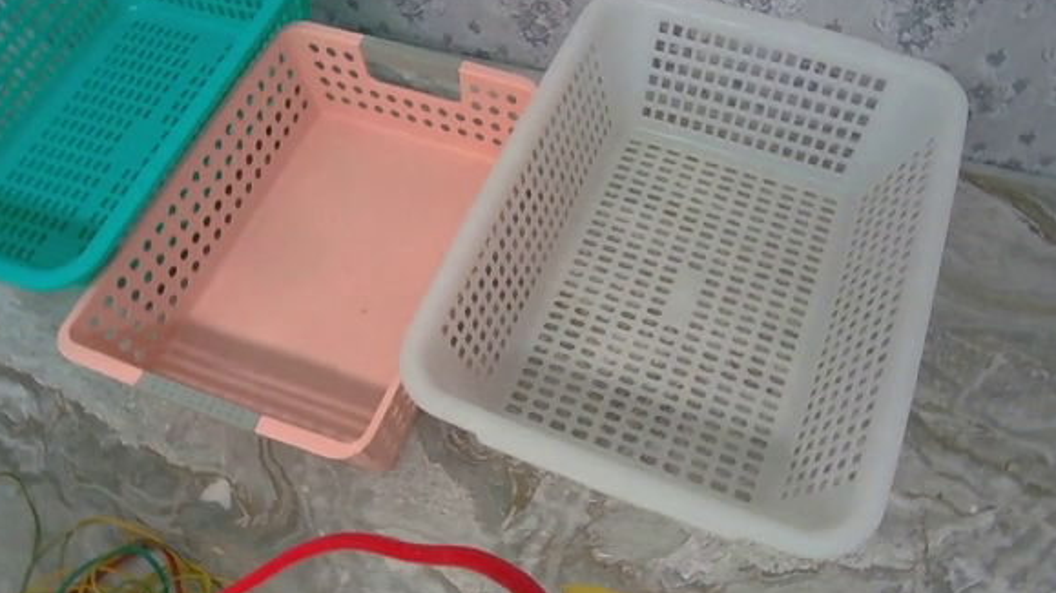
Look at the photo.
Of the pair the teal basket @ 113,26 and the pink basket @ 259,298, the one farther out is the teal basket.
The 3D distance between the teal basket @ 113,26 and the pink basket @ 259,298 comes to 340 mm.
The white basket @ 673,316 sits 506 mm from the camera.
